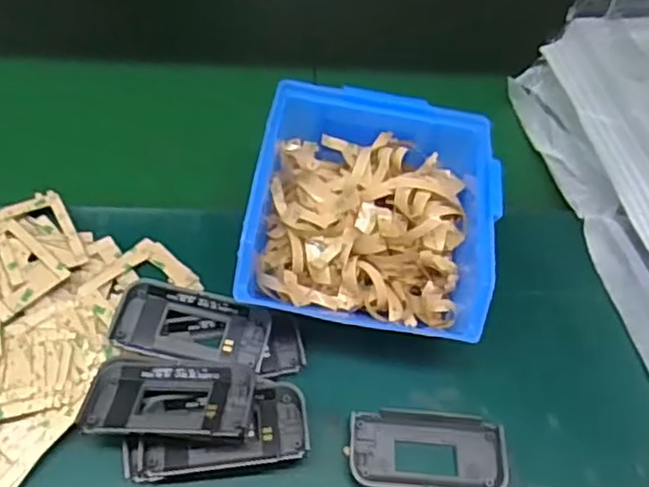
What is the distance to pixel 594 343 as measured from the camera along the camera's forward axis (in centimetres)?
38.1

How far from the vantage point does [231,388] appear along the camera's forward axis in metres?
0.305

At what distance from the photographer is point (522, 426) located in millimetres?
346

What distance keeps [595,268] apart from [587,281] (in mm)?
11

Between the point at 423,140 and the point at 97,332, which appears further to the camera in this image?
the point at 423,140

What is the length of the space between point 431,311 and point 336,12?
0.606m

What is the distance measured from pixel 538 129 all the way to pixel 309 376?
0.251 meters

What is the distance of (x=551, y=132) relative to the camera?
0.462 metres

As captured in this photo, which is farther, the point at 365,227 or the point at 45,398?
the point at 365,227

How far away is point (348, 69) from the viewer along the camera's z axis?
35.34 inches

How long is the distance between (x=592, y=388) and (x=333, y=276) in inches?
6.04

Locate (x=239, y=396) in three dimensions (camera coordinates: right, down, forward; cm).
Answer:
(-3.8, 6.9, 30.4)

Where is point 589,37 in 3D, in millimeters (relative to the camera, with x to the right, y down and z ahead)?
(171, -133, 434)

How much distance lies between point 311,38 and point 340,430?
65.3 centimetres

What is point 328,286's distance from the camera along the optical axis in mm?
356

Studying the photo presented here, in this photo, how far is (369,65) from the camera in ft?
2.927

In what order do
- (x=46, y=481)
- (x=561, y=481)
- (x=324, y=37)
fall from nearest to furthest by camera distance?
(x=46, y=481)
(x=561, y=481)
(x=324, y=37)

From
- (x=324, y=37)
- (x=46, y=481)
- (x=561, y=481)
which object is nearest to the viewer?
(x=46, y=481)

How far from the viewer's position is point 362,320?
33.6cm

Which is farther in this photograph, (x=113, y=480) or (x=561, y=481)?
(x=561, y=481)

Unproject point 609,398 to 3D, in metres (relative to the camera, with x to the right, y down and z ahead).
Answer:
(0.153, 0.083, 0.361)

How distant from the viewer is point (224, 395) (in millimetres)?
304

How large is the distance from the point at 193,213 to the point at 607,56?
10.78 inches
